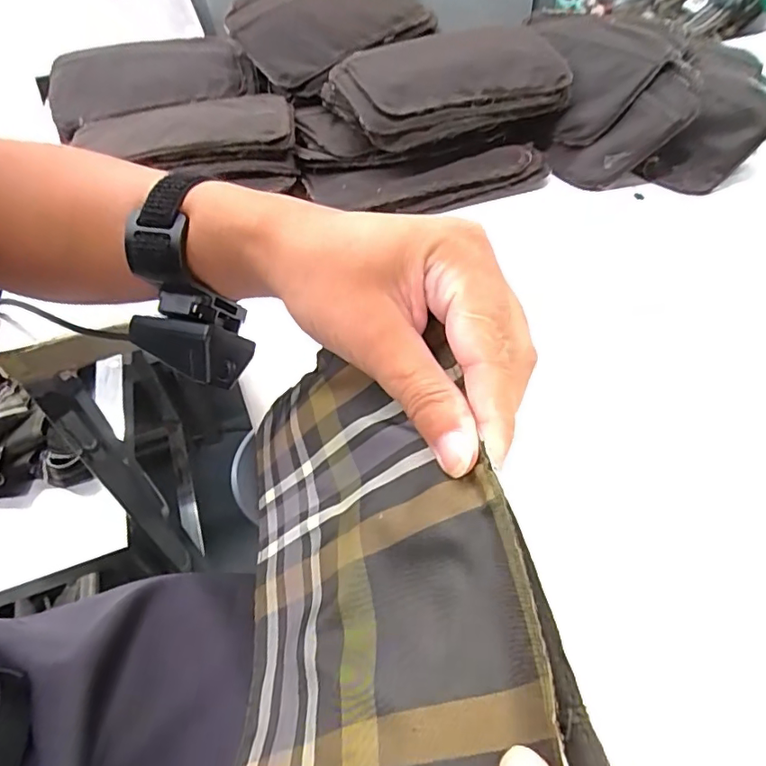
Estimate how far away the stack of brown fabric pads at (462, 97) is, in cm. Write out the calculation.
Edge pixels: (334, 113), (558, 53)
Actual span ≈ 21.9 cm
Span in pixels = sqrt((558 - 334)^2 + (113 - 53)^2) = 232 px
Focal length ≈ 540 px
Depth = focal length * actual span / span in pixels = 540 * 21.9 / 232 = 51.0 cm
